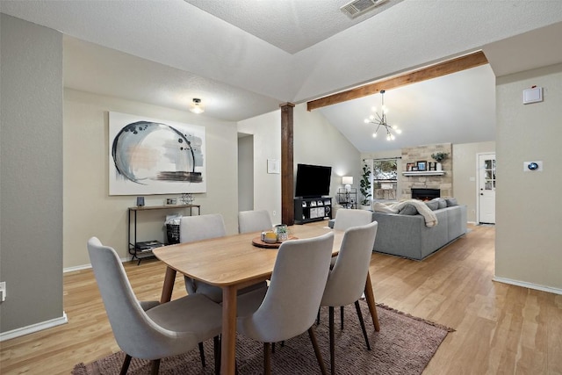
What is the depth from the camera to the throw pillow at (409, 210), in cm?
403.1
